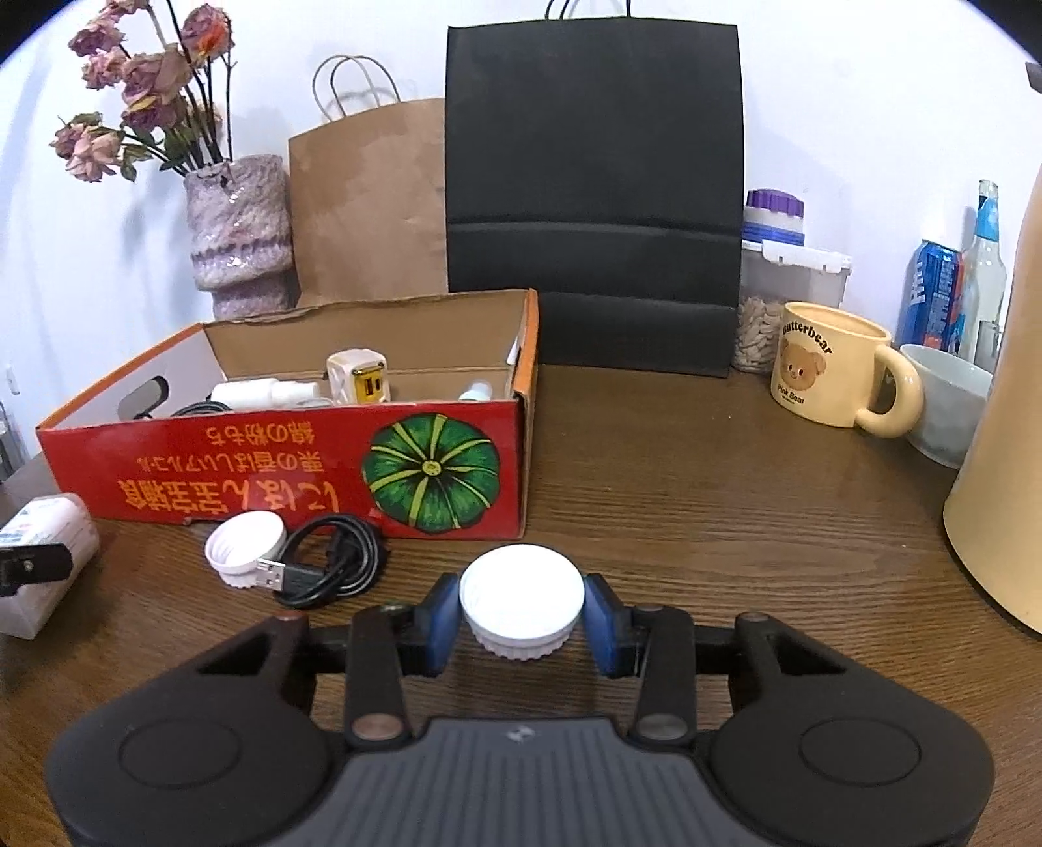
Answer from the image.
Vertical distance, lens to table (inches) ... 5.7
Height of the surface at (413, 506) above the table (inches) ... 0.8
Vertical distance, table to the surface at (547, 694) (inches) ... 0.0
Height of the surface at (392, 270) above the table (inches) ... 3.1
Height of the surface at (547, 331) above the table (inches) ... 1.1
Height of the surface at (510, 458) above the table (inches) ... 1.8
